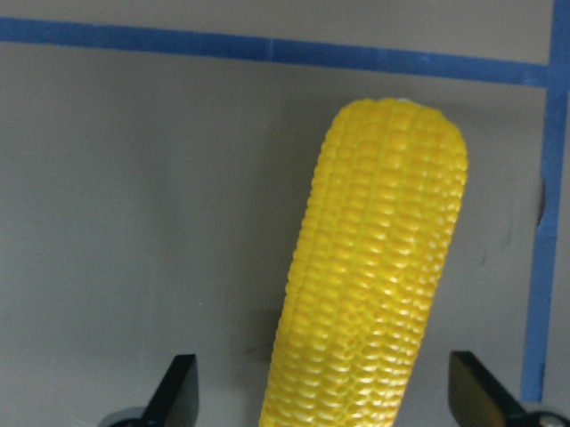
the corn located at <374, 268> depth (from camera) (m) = 0.124
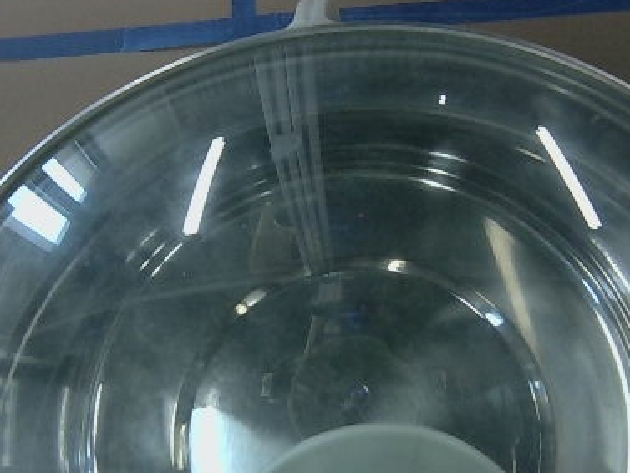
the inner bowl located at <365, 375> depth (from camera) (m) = 0.266
